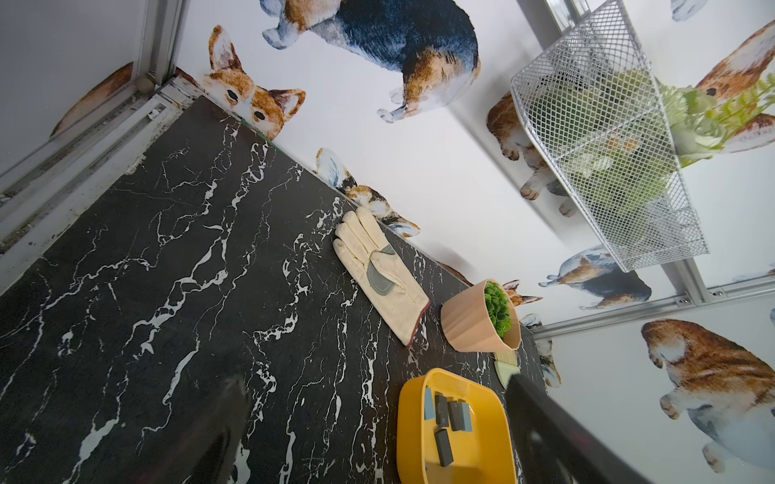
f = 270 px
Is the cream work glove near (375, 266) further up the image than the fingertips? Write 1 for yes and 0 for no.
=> 1
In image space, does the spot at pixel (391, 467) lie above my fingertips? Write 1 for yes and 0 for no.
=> 0
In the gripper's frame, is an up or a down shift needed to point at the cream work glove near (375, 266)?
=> down
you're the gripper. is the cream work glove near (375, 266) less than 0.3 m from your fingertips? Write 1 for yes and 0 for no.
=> 0
